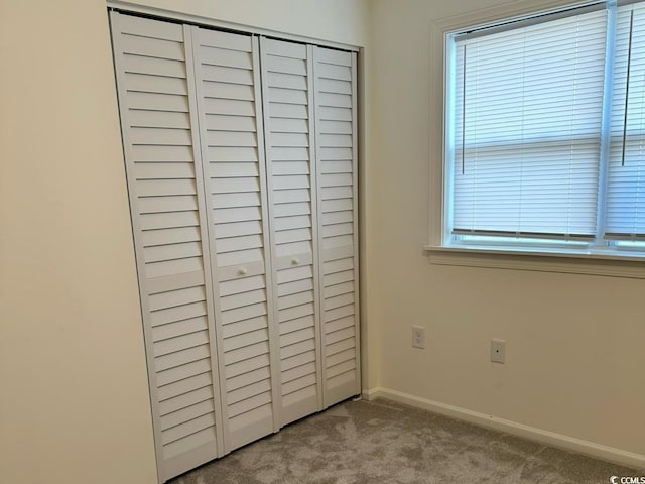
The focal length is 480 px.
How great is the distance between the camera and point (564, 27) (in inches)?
82.7

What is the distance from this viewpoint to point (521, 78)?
7.34ft

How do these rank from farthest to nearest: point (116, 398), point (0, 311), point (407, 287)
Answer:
point (407, 287) > point (116, 398) > point (0, 311)

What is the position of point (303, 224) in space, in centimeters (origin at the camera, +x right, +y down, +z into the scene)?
(-10, -9, 248)

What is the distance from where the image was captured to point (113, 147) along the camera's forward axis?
5.71 ft

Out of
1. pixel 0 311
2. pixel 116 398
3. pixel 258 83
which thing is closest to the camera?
pixel 0 311

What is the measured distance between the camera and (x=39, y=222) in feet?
5.18

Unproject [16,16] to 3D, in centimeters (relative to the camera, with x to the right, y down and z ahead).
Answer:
(-94, -69, 149)

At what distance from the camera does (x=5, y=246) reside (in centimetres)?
152

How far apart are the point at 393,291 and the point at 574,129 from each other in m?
1.23

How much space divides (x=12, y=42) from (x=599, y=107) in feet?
7.27

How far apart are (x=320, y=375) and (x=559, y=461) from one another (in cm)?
120

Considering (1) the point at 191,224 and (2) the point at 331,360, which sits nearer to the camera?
(1) the point at 191,224

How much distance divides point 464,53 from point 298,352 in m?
1.73

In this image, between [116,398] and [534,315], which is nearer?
[116,398]

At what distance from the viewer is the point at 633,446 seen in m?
2.10

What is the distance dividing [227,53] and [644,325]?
83.3 inches

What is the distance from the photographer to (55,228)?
5.30 feet

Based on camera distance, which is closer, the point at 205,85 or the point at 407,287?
the point at 205,85

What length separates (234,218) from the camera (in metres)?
2.20

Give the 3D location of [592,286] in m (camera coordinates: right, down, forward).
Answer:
(1.18, 0.20, 2.12)

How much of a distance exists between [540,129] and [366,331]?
1.41 meters

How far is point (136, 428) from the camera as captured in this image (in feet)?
6.16
